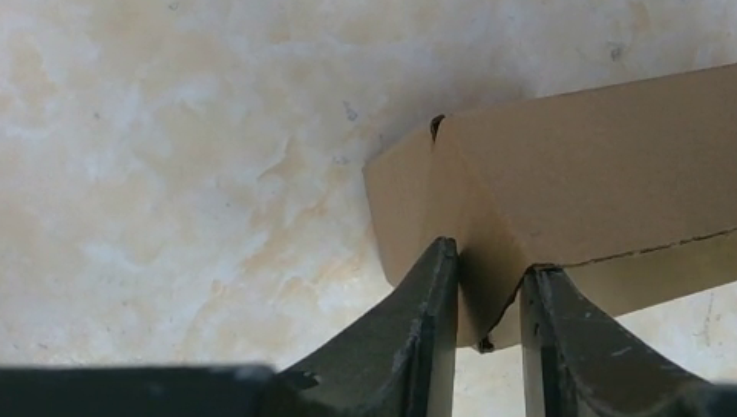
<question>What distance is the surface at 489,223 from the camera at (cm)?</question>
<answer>14.7</answer>
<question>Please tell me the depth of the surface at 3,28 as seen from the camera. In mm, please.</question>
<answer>333</answer>
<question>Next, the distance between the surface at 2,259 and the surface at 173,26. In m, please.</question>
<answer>0.134</answer>
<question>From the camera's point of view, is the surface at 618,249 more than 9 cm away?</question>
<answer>yes</answer>
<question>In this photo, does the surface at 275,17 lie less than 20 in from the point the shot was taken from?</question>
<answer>yes</answer>
